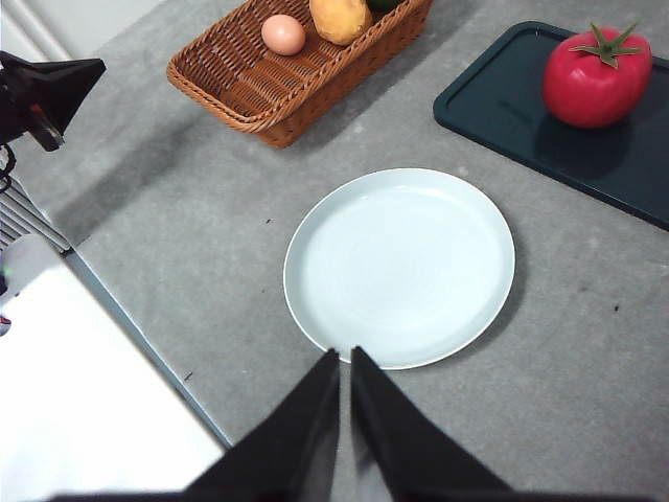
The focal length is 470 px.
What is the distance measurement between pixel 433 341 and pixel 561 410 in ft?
0.30

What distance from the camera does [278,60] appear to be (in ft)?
1.91

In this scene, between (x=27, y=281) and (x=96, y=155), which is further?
(x=96, y=155)

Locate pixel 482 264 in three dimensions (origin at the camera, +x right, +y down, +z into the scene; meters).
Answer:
(0.110, 0.011, 0.371)

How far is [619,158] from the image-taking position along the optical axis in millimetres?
388

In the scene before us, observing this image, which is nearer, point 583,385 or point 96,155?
point 583,385

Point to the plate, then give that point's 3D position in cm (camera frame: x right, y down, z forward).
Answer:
(399, 267), at (4.7, 1.5, 38.9)

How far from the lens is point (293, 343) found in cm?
38.1

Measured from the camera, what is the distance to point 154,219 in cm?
50.1

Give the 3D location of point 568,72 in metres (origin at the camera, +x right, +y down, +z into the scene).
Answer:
(0.177, -0.139, 0.372)

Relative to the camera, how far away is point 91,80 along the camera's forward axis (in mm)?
461

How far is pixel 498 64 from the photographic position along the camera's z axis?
0.48 m

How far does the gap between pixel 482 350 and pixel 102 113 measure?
57.3 cm

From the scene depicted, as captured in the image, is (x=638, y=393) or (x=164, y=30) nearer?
(x=638, y=393)

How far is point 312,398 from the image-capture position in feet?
0.30

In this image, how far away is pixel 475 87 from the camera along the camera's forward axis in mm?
474

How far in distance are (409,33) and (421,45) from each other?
2.1cm

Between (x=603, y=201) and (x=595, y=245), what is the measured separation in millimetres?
42

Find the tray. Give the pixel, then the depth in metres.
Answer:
(502, 105), 0.453 metres
